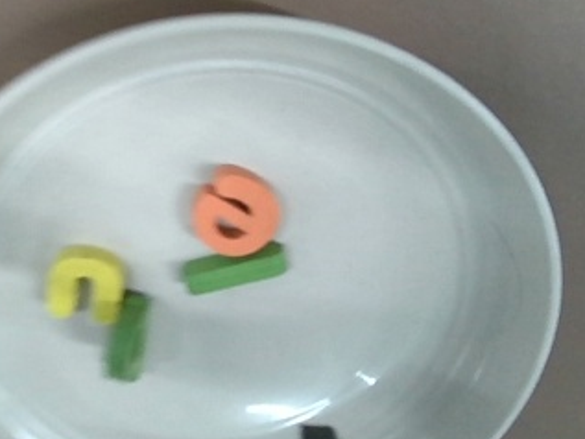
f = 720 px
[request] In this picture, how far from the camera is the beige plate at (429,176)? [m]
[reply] 0.219m
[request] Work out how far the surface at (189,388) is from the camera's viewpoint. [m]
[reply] 0.251m
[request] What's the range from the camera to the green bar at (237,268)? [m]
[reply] 0.224m
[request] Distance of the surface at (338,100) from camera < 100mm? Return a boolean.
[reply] False
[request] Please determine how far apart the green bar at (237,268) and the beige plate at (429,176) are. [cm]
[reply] 6.4cm
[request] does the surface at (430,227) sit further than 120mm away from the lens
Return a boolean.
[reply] True
